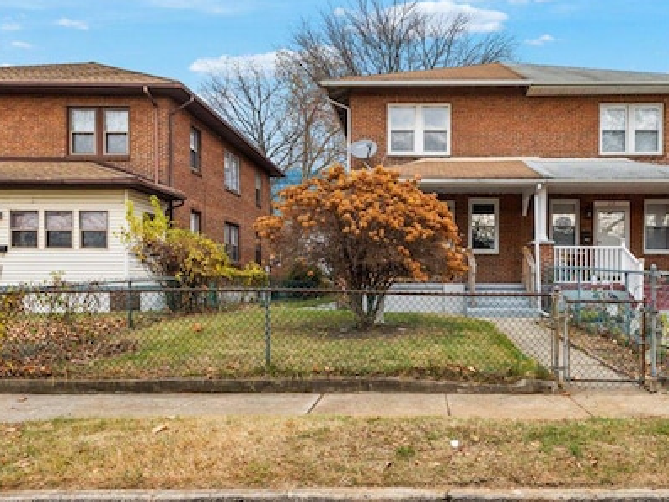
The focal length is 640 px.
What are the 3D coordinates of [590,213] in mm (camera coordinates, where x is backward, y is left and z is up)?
(-17118, -7026, 1053)

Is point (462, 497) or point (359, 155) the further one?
point (359, 155)

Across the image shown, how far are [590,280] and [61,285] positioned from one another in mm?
10631

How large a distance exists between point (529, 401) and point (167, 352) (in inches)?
195

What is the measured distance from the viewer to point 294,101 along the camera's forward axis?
3840cm

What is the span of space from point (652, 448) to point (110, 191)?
50.2ft

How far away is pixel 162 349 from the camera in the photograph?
365 inches

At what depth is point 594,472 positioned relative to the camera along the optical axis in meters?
4.22

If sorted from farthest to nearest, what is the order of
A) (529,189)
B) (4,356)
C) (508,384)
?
(529,189) → (4,356) → (508,384)

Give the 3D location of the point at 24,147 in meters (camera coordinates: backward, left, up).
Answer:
(-19.68, 8.70, 2.89)

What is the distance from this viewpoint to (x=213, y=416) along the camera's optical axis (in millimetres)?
6066

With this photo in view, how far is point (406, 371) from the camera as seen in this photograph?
24.0 feet

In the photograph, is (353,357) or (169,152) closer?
(353,357)

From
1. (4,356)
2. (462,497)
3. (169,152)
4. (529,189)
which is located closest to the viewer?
(462,497)

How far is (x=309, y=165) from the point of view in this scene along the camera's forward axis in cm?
3912

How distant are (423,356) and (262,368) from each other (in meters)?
2.00

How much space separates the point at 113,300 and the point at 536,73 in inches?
533

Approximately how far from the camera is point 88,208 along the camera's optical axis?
1749 centimetres

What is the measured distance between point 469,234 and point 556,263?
301 centimetres

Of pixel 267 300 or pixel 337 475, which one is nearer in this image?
pixel 337 475

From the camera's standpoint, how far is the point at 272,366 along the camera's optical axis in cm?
775

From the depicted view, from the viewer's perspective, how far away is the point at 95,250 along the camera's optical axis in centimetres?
1748

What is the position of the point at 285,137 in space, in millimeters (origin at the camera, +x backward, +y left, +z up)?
(-39905, 2831, 6790)
